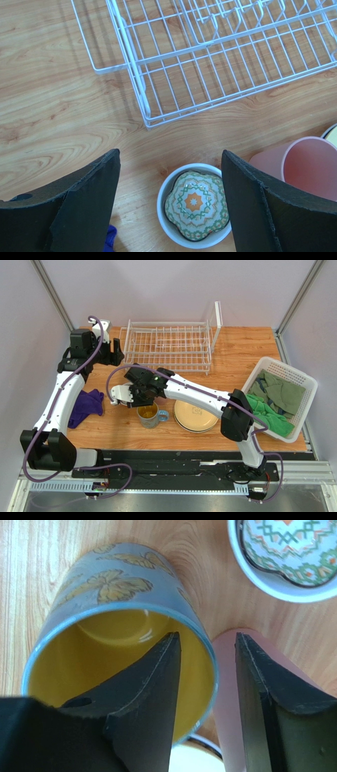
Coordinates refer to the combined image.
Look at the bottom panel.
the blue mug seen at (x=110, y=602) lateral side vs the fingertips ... left
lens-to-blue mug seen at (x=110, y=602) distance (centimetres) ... 12.7
